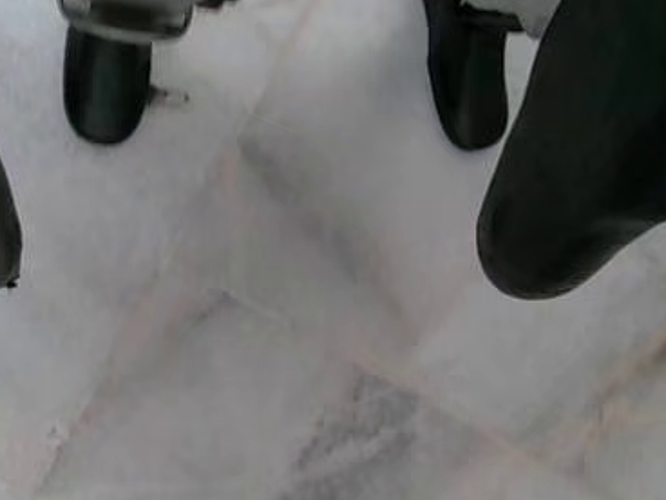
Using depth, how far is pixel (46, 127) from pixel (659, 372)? About 680 millimeters.
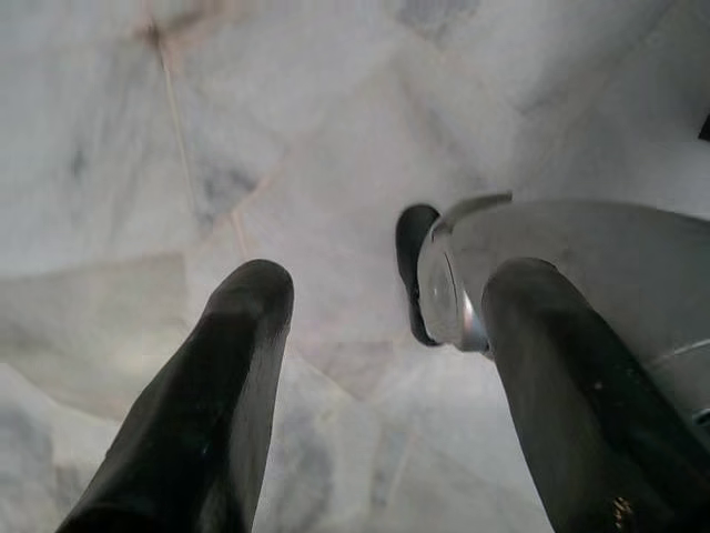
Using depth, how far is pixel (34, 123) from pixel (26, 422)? About 458 millimeters.
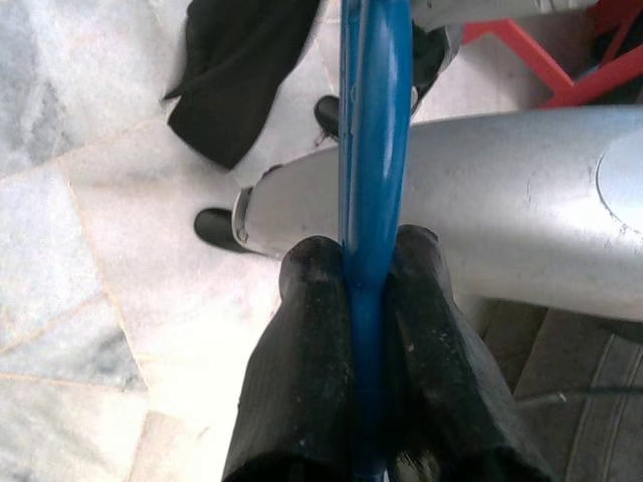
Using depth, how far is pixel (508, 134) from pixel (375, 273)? About 110 millimeters.
